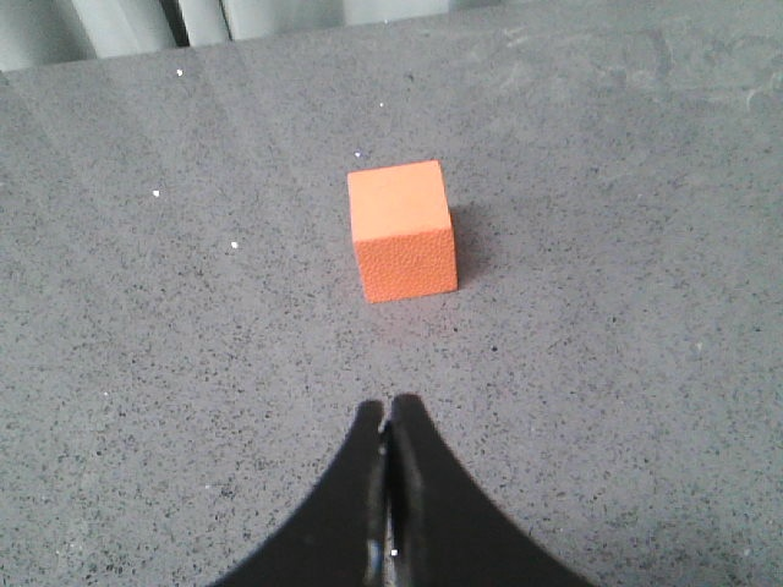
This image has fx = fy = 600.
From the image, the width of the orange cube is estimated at 0.06 meters.
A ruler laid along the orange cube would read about 0.08 meters.
